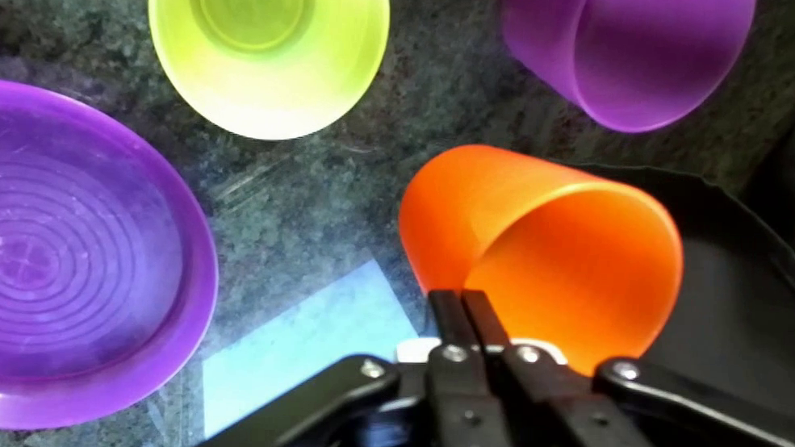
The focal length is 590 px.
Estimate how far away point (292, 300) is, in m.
0.344
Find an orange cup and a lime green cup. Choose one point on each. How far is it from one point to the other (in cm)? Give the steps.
Orange cup: at (463, 207), depth: about 18.4 cm
Lime green cup: at (269, 81), depth: about 25.4 cm
Difference in the image plane: about 9.3 cm
Depth difference = 25.4 - 18.4 = 7.0 cm
Total distance = sqrt(difference in the image plane^2 + depth difference^2) = sqrt(9.3^2 + 7.0^2) = 11.6 cm
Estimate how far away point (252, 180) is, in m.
0.302
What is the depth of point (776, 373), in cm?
27.9
